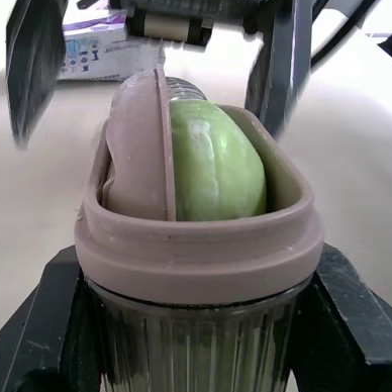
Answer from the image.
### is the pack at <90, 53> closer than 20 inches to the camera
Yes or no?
yes

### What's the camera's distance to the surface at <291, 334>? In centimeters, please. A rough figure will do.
~7 centimeters

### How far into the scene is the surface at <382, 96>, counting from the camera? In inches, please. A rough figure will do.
~13 inches

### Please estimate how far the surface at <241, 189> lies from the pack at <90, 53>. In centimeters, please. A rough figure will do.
~27 centimeters

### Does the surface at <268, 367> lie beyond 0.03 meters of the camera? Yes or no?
yes

